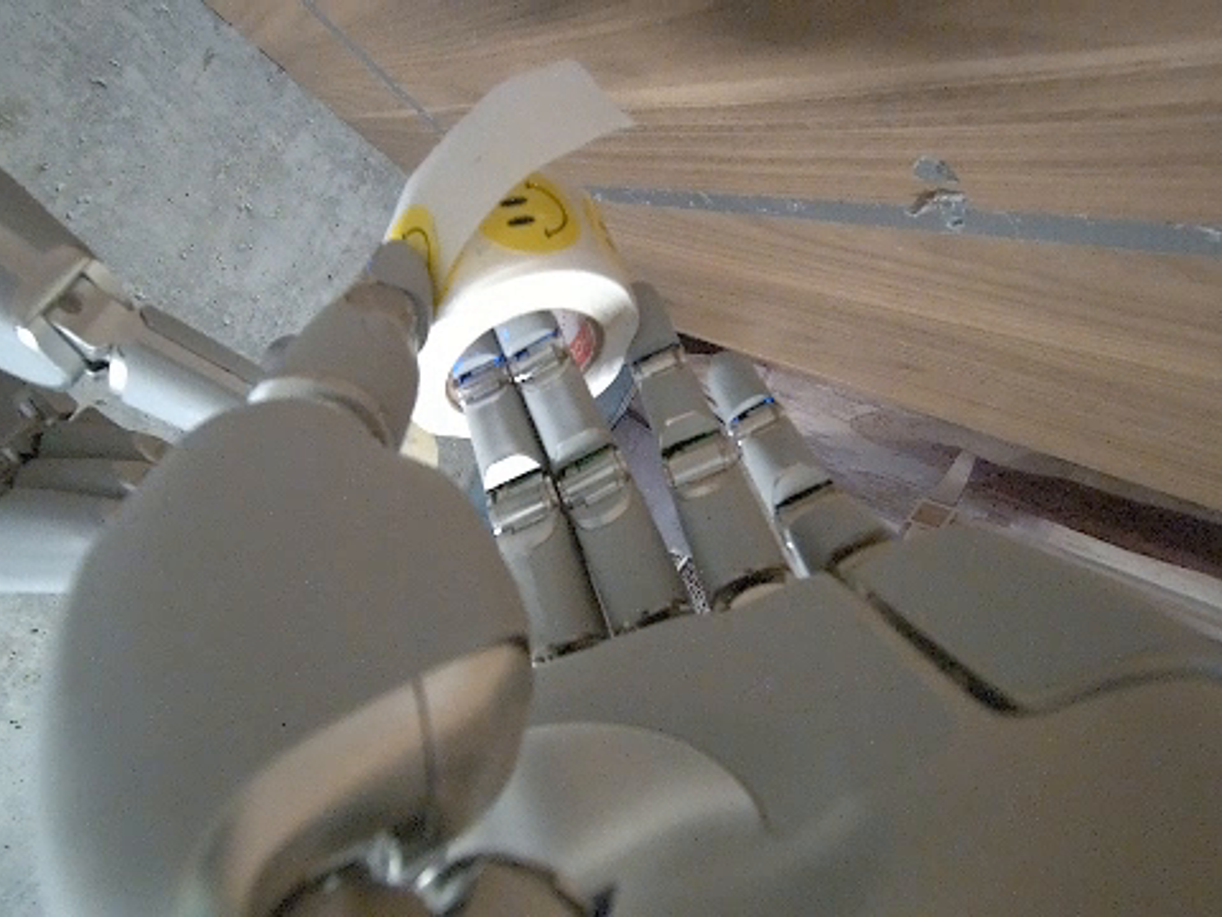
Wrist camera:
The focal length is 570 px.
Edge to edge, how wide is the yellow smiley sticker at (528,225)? The physical width of the yellow smiley sticker at (528,225) comes out to 2.0 cm.
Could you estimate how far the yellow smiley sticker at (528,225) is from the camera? The estimated depth of the yellow smiley sticker at (528,225) from the camera is 13.7 cm.
